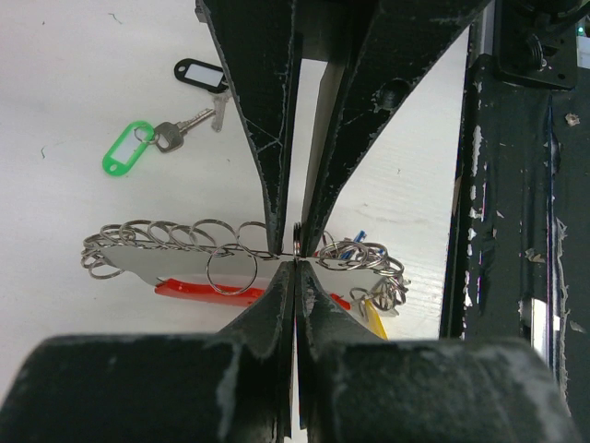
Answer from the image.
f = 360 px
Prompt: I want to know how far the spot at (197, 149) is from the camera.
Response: 27.1 centimetres

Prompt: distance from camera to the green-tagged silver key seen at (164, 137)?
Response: 27.1 centimetres

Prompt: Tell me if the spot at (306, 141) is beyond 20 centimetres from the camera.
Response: yes

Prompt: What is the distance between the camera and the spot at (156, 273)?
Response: 16.2 centimetres

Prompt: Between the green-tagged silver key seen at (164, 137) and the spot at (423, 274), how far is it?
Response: 21.5 centimetres

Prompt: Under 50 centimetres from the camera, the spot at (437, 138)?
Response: yes

